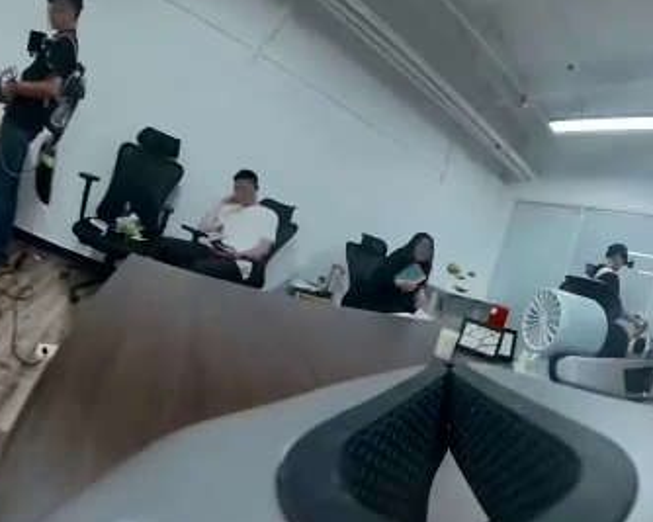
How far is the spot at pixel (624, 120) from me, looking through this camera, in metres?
~1.51 metres
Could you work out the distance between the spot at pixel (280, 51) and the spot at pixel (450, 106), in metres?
~1.80 metres
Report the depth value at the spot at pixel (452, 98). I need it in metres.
~2.56 metres
